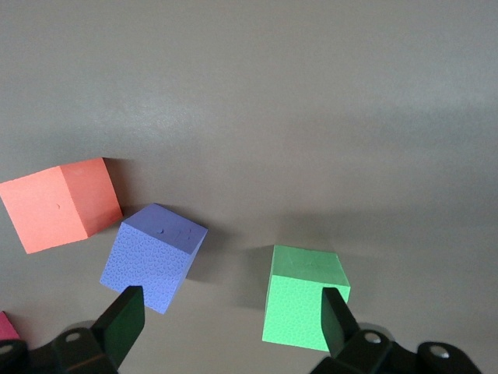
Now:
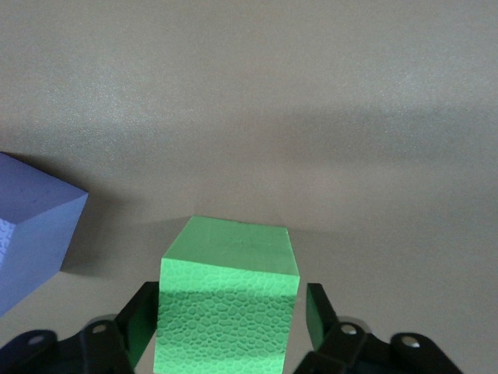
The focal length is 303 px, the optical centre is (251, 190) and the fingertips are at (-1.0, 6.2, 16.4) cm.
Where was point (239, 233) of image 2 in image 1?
[308, 257]
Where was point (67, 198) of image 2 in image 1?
[201, 234]
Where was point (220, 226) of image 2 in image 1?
[295, 252]
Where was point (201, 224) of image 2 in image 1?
[283, 251]
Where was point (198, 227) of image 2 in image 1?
[282, 253]
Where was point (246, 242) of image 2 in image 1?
[314, 264]
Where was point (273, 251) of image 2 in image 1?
[331, 270]
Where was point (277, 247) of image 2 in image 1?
[333, 267]
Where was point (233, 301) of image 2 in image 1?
[311, 300]
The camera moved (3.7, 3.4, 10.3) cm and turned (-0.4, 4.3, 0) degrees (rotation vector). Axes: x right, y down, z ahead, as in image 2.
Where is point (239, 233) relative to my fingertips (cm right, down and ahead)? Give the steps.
In image 1: (308, 257)
Lens distortion: small
Without the rotation = (308, 257) rotated by (0.4, -4.3, 0) degrees = (285, 254)
Disparity in x = 285 - 239 = 46 px
Pixels from centre = 285 - 251 = 34 px
Depth = (focal length × move right - pixels from centre × move ahead) / disparity = (303 × 3.7 - 34 × 10.3) / 46 = (1121.1 - 350.2) / 46 = 770.9 / 46 = 16.8 cm
Right of the camera = (x - centre x) × depth / focal length = (239 - 251) × 16.8 / 303 = -0.7 cm
Down from the camera = (y - centre y) × depth / focal length = (233 - 190) × 16.8 / 303 = 2.4 cm
Offset = (right, down, depth) - fingertips = (-0.7, 2.4, 16.8) - (-1.0, 6.2, 16.4) = (0.3, -3.8, 0.4) cm
Between the fingers? no
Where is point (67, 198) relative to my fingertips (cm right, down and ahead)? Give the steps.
In image 1: (201, 234)
Lens distortion: small
Without the rotation = (201, 234) rotated by (0.4, -4.3, 0) degrees = (177, 233)
Disparity in x = 177 - 67 = 110 px
Pixels from centre = 177 - 251 = -74 px
Depth = (focal length × move right - pixels from centre × move ahead) / disparity = (303 × 3.7 - (-74) × 10.3) / 110 = (1121.1 - (-762.2)) / 110 = 1883.3 / 110 = 17.1 cm
Right of the camera = (x - centre x) × depth / focal length = (67 - 251) × 17.1 / 303 = -10.4 cm
Down from the camera = (y - centre y) × depth / focal length = (198 - 190) × 17.1 / 303 = 0.5 cm
Offset = (right, down, depth) - fingertips = (-10.4, 0.5, 17.1) - (-1.0, 6.2, 16.4) = (-9.4, -5.7, 0.7) cm
Between the fingers? no
